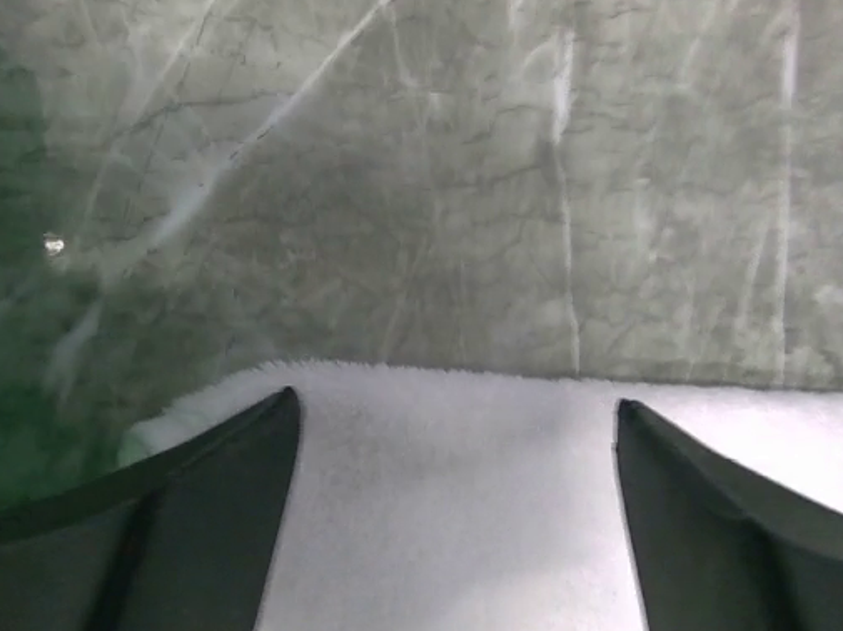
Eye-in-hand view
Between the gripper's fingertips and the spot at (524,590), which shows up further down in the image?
The spot at (524,590)

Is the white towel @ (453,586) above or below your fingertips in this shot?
Below

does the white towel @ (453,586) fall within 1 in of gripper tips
No

